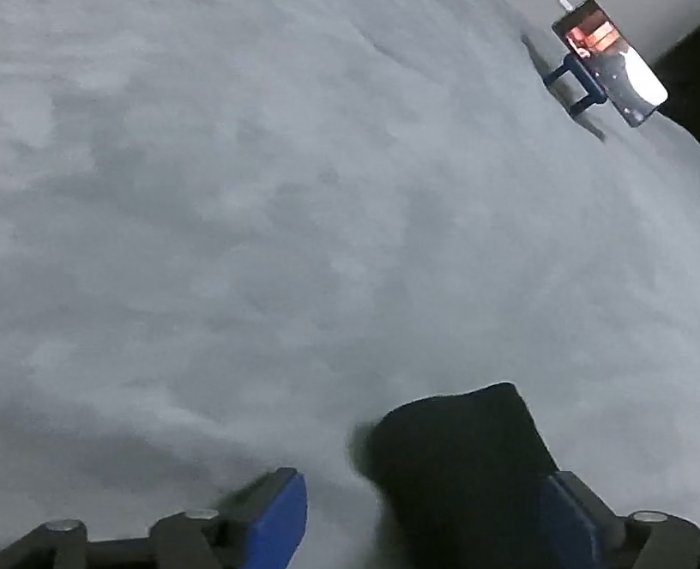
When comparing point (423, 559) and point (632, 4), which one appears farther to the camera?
point (632, 4)

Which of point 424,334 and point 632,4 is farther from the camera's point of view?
point 632,4

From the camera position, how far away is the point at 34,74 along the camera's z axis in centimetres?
18.9

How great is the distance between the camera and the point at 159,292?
0.565 ft

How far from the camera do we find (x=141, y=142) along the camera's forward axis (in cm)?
20.3

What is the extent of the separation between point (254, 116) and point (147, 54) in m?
0.051

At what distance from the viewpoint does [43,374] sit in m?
0.136

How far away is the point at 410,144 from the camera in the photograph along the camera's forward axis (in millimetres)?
331

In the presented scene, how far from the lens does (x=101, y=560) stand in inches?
3.49

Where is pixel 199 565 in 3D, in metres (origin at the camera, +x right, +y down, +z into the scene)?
(-0.023, 0.040, 0.085)

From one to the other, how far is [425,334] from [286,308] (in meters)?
0.062

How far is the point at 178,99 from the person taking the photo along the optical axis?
229 mm

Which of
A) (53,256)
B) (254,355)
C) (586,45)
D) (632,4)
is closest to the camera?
(53,256)

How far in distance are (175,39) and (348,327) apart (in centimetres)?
14.6

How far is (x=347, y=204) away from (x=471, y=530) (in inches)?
5.50

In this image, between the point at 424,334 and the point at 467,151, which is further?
the point at 467,151

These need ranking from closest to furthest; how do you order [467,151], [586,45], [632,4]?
[467,151]
[586,45]
[632,4]

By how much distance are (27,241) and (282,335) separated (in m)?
0.081

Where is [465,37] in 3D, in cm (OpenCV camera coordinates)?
(9.9, -22.6, 54.5)

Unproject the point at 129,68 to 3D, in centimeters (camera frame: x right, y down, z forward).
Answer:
(-8.4, -8.1, 22.2)

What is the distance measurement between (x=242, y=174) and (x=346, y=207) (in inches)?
1.92

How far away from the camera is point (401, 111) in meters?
0.350

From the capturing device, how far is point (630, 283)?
0.440 metres
